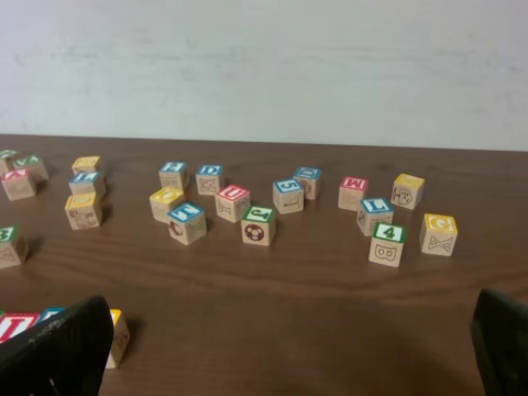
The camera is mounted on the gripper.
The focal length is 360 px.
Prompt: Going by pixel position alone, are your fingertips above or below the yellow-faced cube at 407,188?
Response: Below

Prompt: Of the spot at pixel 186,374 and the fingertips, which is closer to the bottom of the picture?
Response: The spot at pixel 186,374

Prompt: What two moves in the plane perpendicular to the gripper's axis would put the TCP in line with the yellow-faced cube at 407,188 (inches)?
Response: Right: 5.8 inches; down: 4.0 inches

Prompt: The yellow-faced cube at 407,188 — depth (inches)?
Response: 17.3 inches

